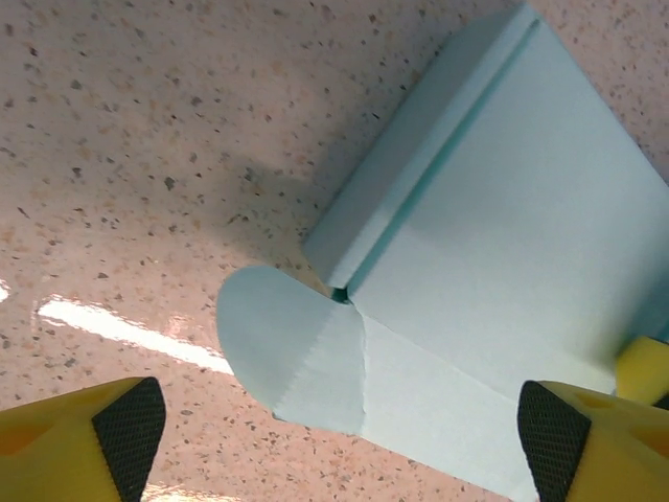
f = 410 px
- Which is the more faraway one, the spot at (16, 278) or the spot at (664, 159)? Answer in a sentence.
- Comparing the spot at (664, 159) and the spot at (16, 278), the more distant object is the spot at (664, 159).
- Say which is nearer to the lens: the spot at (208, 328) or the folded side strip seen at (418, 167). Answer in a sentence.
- The spot at (208, 328) and the folded side strip seen at (418, 167) differ in depth, and the closer of them is the folded side strip seen at (418, 167).
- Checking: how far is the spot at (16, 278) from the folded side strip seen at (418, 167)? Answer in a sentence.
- The folded side strip seen at (418, 167) lies at a distance from the spot at (16, 278) of about 13.5 cm.
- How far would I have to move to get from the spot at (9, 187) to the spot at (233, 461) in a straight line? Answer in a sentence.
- The actual distance between the spot at (9, 187) and the spot at (233, 461) is close to 13.7 cm.
